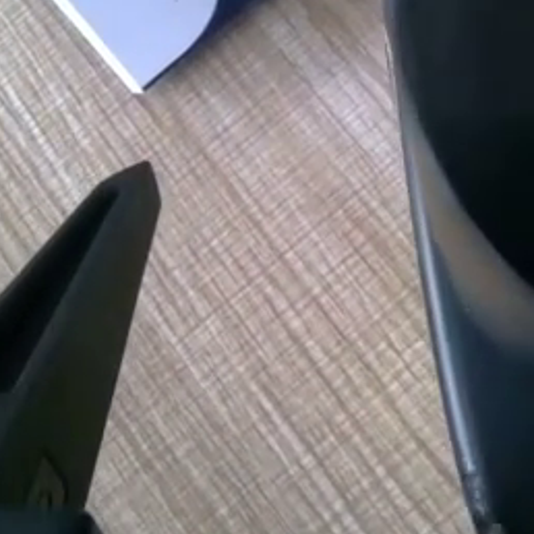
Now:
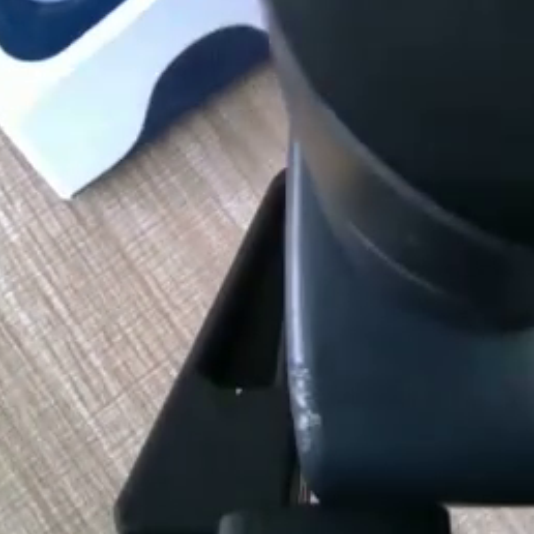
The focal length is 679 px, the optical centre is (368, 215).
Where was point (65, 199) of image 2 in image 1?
[136, 94]
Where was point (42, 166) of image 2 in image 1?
[104, 49]
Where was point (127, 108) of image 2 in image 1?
out of view
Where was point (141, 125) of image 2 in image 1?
out of view
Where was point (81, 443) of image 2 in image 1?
[170, 371]
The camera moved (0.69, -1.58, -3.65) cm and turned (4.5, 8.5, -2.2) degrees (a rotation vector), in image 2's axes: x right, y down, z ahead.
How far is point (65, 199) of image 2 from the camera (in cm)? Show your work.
Match in image 1: (136, 94)
Lens distortion: small
With the camera's turn undone = (136, 94) rotated by (-4.5, -8.5, 2.2) degrees = (24, 131)
Shift in y = 131 - 199 = -68 px
Pixels from centre = 131 - 215 = -84 px
Depth = (focal length · move down - pixels from centre · move ahead) / shift = (679 · (-1.58) - (-84) · (-3.65)) / (-68) = (-1072.82 - 306.6) / (-68) = -1379.42 / (-68) = 20.3 cm
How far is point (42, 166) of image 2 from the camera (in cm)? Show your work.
Match in image 1: (104, 49)
Lens distortion: small
With the camera's turn undone = (104, 49) rotated by (-4.5, -8.5, 2.2) degrees = (-8, 82)
Shift in y = 82 - 166 = -84 px
Pixels from centre = 82 - 215 = -133 px
Depth = (focal length · move down - pixels from centre · move ahead) / shift = (679 · (-1.58) - (-133) · (-3.65)) / (-84) = (-1072.82 - 485.45) / (-84) = -1558.27 / (-84) = 18.6 cm
